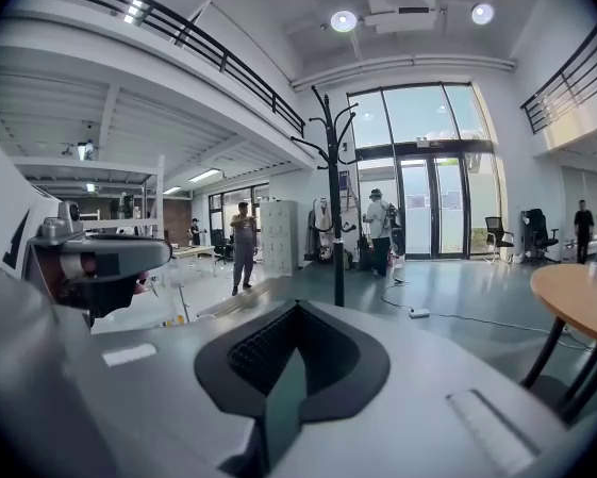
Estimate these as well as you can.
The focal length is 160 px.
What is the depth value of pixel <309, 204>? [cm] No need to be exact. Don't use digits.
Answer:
three hundred seventy-nine centimetres
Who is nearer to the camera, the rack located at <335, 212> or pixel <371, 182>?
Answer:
the rack located at <335, 212>
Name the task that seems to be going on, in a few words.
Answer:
Unclear; the gripper isn't holding anything
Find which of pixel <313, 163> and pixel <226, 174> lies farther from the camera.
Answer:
pixel <226, 174>
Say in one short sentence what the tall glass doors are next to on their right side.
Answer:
The tall glass doors are next to a black office chair.
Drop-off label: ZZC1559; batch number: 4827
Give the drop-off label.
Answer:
ZZC1559
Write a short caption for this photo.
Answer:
Gripper's view of a bright, high-ceilinged workspace
